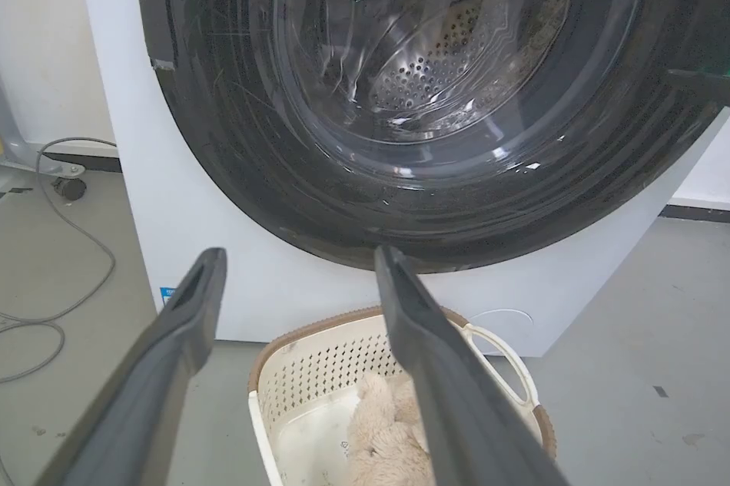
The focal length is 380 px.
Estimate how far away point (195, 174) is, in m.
0.414
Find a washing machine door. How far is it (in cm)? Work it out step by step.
Location: (280, 160)
Edge pixels: (175, 121), (711, 121)
Size in pixels = 711 − 175 = 536 px
Physical size ≈ 48.4 cm
Distance from the camera = focal length × physical size ÷ size in pixels = 380 × 48.4 ÷ 536 = 34.3 cm
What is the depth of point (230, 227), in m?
0.459
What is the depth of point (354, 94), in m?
0.409
